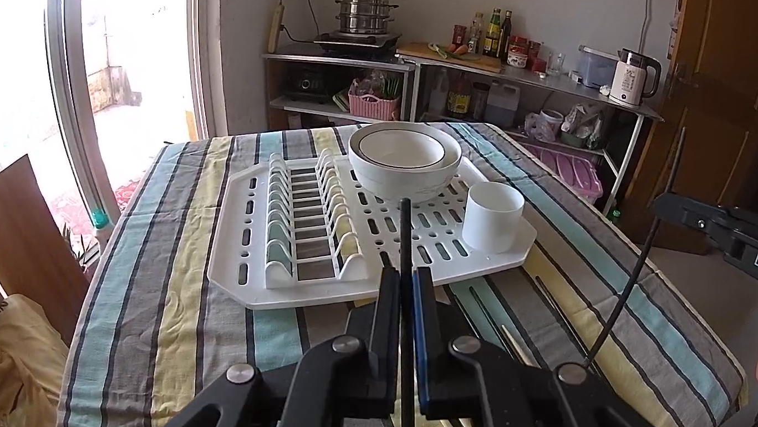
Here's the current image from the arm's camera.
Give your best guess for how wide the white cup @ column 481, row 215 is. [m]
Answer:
about 0.063 meters
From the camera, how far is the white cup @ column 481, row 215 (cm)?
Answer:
about 38.2 centimeters
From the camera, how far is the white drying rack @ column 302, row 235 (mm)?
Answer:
about 401 millimeters
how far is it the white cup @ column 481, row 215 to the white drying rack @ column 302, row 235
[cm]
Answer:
about 21.5 centimeters
